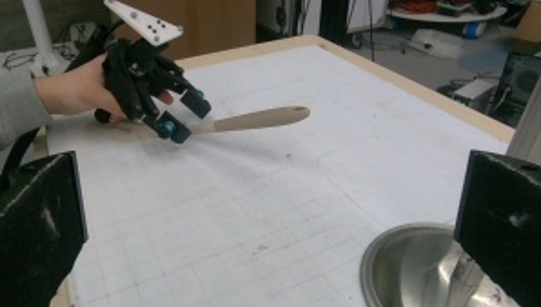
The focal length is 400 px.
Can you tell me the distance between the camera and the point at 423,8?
3383 mm

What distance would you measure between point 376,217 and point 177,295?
19.9 centimetres

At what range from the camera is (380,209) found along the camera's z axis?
397 millimetres

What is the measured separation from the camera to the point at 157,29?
1.379ft

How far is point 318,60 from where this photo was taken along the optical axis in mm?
718

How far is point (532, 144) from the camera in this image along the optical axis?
233mm

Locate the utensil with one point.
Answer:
[260,118]

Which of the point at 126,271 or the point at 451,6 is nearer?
the point at 126,271

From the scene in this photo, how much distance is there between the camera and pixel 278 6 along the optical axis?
2571 mm

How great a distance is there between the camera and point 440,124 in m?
0.536

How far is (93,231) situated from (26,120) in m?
0.181

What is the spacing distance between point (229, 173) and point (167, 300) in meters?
0.170

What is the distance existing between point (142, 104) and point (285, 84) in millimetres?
262

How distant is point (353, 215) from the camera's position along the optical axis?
389 mm

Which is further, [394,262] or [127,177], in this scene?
[127,177]

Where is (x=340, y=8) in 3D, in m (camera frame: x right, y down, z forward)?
(0.255, -0.539, 1.494)

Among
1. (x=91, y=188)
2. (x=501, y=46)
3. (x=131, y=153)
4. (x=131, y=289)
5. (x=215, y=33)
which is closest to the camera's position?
(x=131, y=289)

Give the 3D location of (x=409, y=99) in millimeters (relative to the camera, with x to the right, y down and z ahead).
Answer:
(200, -79, 598)
